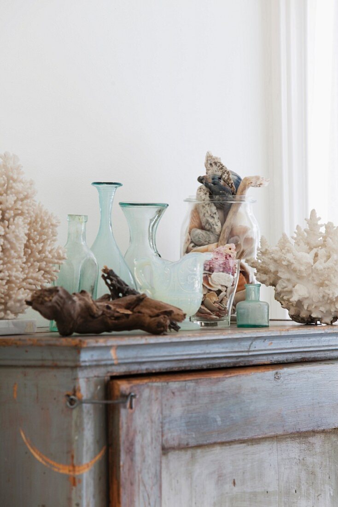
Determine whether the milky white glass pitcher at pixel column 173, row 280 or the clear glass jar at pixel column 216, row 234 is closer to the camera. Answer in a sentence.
Of the milky white glass pitcher at pixel column 173, row 280 and the clear glass jar at pixel column 216, row 234, the lower depth value goes to the milky white glass pitcher.
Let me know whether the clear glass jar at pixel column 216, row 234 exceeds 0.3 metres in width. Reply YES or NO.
NO
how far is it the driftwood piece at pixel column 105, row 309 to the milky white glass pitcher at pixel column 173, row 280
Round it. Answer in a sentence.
The estimated distance from the milky white glass pitcher at pixel column 173, row 280 to the driftwood piece at pixel column 105, row 309 is 0.2 metres.
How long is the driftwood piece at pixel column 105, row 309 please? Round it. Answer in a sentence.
Lengthwise, the driftwood piece at pixel column 105, row 309 comes in at around 0.2 metres.
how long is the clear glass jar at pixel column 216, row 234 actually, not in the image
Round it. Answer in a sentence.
In the real world, the longest dimension of the clear glass jar at pixel column 216, row 234 is about 0.2 metres.
